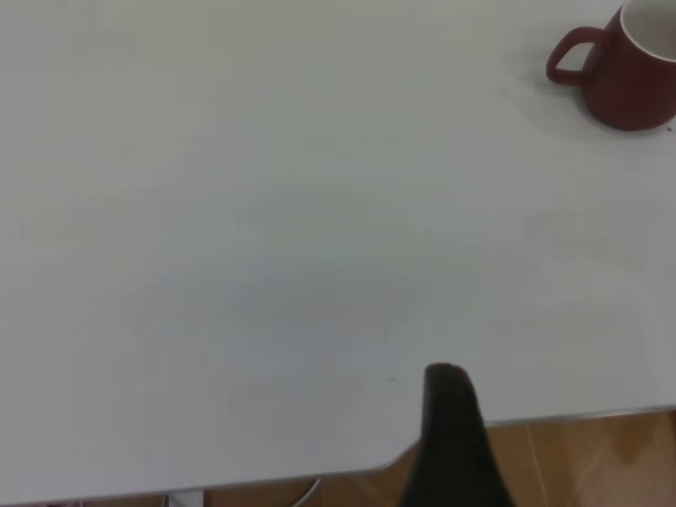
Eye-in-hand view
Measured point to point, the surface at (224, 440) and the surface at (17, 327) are 183 mm apart.
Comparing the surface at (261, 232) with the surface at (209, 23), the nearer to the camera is the surface at (261, 232).
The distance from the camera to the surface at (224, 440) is 460 mm.
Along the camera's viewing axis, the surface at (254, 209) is 541 mm out.
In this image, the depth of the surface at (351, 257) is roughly 524 mm.
